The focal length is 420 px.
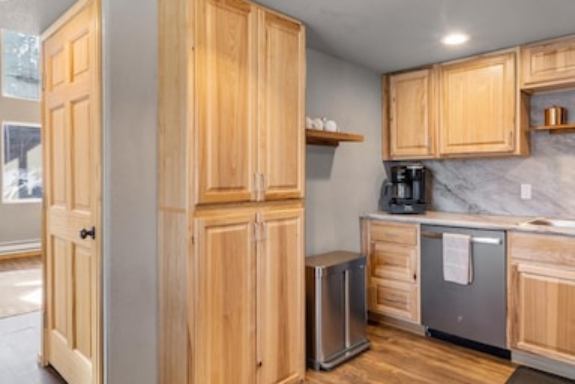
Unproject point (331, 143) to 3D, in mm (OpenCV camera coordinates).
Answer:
(350, -382, 3193)

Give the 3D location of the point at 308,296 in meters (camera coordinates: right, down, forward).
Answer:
(0.15, 0.69, 2.77)

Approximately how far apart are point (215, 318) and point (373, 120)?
89.7 inches

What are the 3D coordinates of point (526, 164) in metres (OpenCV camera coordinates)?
(1.91, -0.22, 3.15)

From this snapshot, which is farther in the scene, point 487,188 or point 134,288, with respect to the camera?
point 487,188

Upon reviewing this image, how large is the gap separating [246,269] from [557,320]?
1.95 m

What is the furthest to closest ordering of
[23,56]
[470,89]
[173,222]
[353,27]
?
[23,56] → [470,89] → [353,27] → [173,222]

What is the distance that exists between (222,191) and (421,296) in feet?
6.13

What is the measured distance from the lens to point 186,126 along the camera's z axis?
1.98 metres

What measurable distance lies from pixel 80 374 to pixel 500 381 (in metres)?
2.45

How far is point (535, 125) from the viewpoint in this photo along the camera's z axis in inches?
120

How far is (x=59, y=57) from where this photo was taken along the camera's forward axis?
255 centimetres

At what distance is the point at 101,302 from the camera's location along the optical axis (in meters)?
2.09

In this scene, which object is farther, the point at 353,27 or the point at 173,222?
the point at 353,27

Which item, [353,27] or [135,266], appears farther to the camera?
[353,27]

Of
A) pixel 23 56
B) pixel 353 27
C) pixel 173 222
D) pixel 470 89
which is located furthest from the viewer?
pixel 23 56

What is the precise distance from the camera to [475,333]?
2.86 meters

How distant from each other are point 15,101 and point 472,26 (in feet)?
21.9

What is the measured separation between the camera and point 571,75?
102 inches

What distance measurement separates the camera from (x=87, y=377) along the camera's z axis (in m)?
2.32

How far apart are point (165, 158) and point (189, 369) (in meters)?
1.02

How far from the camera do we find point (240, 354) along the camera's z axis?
2.23 metres

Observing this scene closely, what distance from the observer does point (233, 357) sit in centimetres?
219
